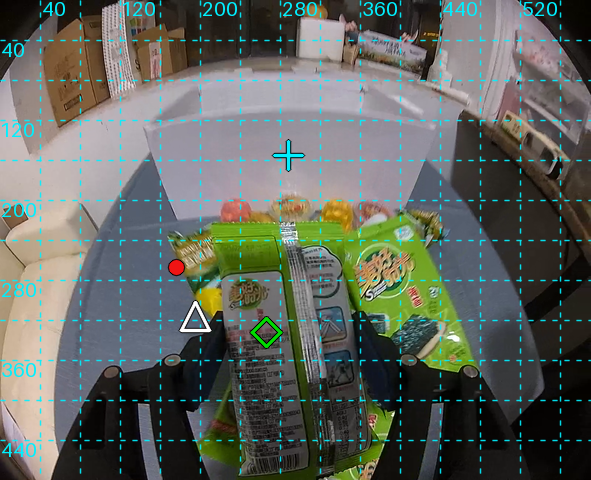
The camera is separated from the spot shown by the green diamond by 9.4 cm.
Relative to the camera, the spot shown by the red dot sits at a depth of 20.6 cm.
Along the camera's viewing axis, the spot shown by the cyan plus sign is 19.9 cm out.
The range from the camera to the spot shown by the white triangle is 17.7 cm.
